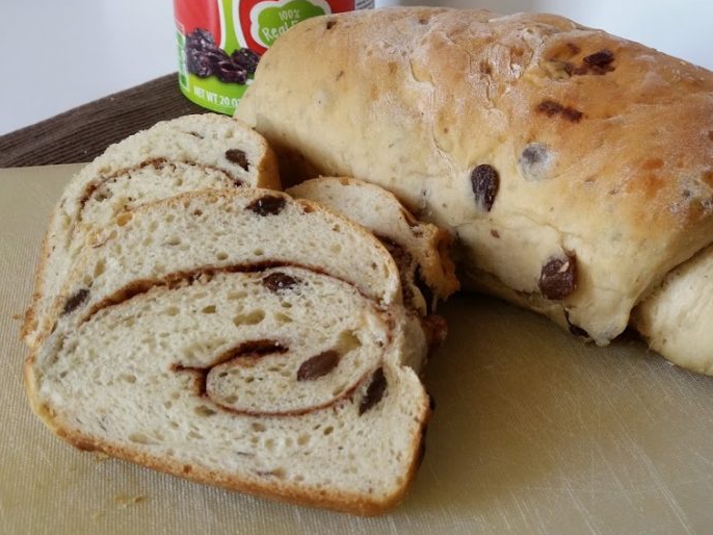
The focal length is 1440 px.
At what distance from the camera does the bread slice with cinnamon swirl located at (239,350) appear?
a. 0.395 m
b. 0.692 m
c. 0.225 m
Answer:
a
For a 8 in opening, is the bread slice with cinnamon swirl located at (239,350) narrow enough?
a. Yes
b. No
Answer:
a
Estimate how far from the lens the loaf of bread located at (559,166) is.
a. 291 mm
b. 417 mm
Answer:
b
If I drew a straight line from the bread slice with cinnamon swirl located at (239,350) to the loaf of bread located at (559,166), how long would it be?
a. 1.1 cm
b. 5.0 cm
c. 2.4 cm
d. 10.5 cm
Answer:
d
